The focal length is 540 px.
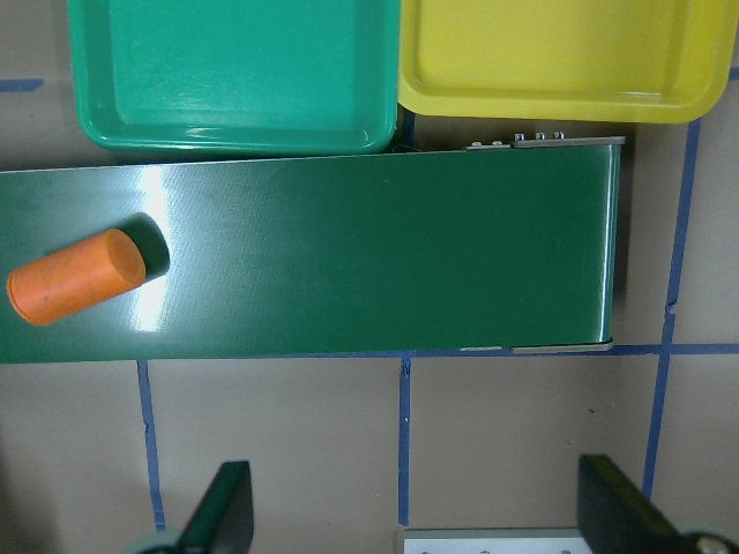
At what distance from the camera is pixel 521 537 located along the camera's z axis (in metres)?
0.533

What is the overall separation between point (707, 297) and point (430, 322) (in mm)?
264

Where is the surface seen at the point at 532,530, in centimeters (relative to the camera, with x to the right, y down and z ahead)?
(16.1, 25.3, 53.6)

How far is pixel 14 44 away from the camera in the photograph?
1.418 feet

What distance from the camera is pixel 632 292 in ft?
1.564

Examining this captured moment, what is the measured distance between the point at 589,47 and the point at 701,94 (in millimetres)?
92

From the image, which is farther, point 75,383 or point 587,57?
point 75,383

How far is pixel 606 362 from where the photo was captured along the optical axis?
1.616ft

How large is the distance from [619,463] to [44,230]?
0.541 m

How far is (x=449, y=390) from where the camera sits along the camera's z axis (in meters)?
0.500

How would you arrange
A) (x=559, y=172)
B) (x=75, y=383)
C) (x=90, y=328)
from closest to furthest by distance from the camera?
(x=559, y=172) → (x=90, y=328) → (x=75, y=383)

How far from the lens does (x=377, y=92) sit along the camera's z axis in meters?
0.419

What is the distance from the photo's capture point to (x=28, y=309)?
378 mm

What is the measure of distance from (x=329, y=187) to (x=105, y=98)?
0.667 ft

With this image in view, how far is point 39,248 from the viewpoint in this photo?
1.311 feet

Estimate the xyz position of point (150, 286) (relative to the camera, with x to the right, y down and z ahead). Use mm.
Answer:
(-168, 7, 407)

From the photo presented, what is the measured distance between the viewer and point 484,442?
51.3cm

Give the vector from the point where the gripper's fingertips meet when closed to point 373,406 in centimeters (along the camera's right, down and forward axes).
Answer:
(-1.0, 6.4, 34.5)

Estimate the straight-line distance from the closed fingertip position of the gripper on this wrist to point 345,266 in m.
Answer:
0.253

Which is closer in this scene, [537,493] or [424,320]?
[424,320]

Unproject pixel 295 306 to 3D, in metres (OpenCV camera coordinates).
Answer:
(-0.059, 0.022, 0.409)

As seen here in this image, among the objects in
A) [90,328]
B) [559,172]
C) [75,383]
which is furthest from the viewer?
[75,383]

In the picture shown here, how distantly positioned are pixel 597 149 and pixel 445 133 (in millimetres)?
123

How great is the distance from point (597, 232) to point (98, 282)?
35.8cm

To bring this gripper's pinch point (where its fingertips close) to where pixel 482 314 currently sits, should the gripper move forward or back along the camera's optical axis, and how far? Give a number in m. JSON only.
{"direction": "forward", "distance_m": 0.248}

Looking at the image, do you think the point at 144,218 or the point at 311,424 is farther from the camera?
the point at 311,424

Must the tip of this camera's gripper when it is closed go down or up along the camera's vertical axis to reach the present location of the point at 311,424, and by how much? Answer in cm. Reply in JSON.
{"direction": "down", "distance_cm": 8.2}
